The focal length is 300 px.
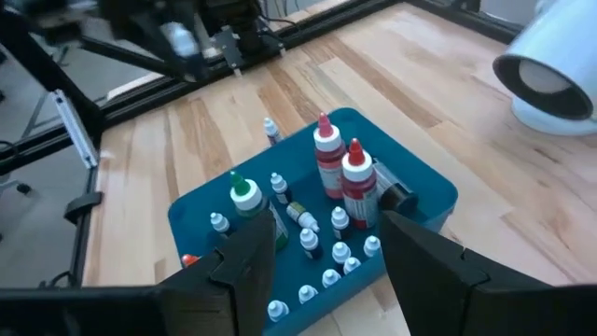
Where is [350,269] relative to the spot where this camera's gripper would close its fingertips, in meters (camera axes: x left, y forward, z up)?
(-0.034, 0.161, -0.070)

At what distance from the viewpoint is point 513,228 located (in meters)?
0.303

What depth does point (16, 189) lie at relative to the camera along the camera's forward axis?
206.7 cm

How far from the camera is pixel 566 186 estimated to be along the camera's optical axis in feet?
1.047

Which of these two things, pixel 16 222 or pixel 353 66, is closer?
pixel 353 66

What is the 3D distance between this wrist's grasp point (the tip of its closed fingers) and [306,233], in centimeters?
20.2

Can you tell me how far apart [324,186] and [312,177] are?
0.045 metres

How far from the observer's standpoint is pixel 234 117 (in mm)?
548

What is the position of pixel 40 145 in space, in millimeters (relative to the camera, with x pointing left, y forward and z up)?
(524, 607, 51)

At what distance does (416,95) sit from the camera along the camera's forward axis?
47.1cm

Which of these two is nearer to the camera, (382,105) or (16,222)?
(382,105)

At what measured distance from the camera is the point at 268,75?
0.617 meters

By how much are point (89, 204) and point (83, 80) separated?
10.427 ft

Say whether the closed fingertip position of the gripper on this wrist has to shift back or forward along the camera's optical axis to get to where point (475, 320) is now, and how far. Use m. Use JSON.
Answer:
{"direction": "back", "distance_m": 0.051}

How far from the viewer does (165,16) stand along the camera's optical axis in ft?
0.862

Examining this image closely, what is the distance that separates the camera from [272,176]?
0.359 m

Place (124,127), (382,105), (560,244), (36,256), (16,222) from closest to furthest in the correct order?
(560,244) < (382,105) < (124,127) < (36,256) < (16,222)

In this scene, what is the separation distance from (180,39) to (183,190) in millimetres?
250

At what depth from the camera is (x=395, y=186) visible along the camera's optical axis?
1.038ft

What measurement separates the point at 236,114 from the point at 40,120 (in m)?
3.026

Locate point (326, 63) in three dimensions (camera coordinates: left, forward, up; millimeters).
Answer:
(-51, 595, 208)

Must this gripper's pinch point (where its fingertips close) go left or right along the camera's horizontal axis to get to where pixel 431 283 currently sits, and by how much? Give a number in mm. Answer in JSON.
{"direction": "right", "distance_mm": 21}

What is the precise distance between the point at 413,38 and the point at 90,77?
10.990 ft

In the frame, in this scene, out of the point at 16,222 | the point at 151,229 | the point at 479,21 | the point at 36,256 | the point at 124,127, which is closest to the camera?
the point at 151,229

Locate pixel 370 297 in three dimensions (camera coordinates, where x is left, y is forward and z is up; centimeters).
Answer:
(-6.8, 29.2, -12.3)

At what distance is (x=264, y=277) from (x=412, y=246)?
0.041 metres

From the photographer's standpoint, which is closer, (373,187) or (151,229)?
(373,187)
